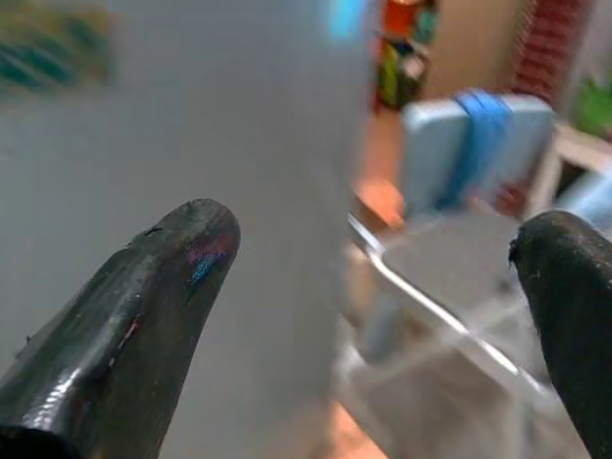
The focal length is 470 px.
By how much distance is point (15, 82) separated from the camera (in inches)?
9.31

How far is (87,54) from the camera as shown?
25.2 centimetres

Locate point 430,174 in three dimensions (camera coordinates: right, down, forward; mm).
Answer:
(245, -109, 905)

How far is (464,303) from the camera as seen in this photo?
0.77 metres

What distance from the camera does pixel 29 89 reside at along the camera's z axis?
0.24m

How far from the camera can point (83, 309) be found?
6.5 centimetres

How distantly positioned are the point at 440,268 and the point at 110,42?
2.271 ft

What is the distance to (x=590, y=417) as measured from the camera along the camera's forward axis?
0.245 ft

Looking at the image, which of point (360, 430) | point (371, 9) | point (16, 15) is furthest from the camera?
point (360, 430)

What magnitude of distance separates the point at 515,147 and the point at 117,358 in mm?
1026

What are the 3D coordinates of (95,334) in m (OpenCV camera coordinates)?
(-0.027, 0.013, 0.062)

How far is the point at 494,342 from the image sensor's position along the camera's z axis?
2.173ft

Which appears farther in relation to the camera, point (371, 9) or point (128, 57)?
point (371, 9)

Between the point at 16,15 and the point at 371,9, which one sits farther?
the point at 371,9

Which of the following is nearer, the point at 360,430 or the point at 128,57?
the point at 128,57

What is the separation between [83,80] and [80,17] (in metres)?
0.03

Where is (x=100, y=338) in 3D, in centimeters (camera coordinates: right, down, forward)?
(-2.6, 1.4, 6.2)

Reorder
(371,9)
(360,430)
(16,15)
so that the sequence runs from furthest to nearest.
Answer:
(360,430)
(371,9)
(16,15)

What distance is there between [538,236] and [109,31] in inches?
9.71

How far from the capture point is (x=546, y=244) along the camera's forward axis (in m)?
0.09

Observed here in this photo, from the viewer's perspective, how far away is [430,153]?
873 millimetres

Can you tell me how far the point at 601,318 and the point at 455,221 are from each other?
917mm

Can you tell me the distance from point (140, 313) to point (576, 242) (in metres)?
0.07
